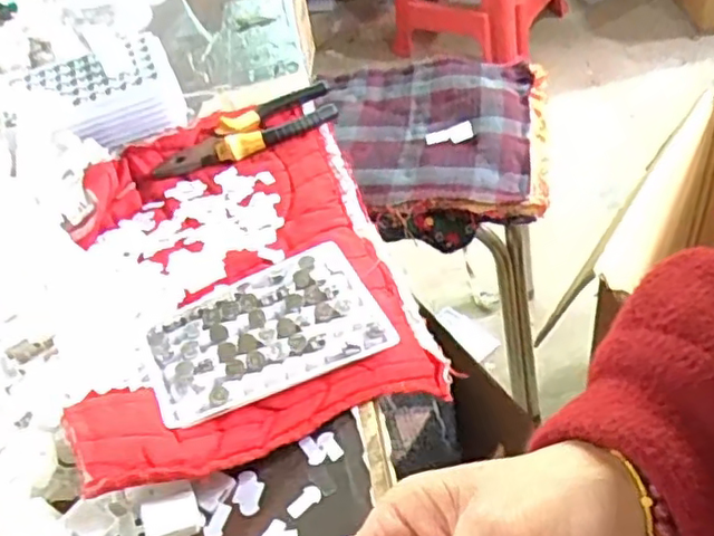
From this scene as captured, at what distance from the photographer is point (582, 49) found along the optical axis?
5.974ft

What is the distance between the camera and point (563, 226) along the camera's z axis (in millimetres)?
1576

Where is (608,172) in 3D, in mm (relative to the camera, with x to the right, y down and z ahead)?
(561, -213, 1593)

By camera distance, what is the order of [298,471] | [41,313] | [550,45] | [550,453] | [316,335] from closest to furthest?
[550,453] < [298,471] < [316,335] < [41,313] < [550,45]

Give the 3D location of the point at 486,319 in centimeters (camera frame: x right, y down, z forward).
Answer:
(24.2, 9.7, 133.5)

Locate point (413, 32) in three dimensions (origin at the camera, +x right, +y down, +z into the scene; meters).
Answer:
(0.159, -0.661, 2.024)

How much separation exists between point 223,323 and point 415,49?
1.835 m

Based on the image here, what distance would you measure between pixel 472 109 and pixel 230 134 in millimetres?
466

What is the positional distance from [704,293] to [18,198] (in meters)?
0.428

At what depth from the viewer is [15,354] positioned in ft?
1.429

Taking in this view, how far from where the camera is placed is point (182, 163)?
21.41 inches

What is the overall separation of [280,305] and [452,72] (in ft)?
2.134

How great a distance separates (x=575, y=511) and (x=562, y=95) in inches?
62.27

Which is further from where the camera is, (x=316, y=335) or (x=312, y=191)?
(x=312, y=191)

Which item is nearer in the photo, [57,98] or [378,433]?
[378,433]

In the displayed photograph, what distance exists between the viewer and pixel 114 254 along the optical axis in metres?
0.488

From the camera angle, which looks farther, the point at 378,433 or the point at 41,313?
the point at 41,313

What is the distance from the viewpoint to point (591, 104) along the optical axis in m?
1.662

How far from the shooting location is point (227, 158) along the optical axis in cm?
54.4

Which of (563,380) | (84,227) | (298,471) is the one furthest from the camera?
(563,380)

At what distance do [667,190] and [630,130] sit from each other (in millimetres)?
842

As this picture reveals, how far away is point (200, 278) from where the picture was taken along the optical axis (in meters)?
0.458

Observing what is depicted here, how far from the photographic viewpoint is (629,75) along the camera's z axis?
5.868 feet
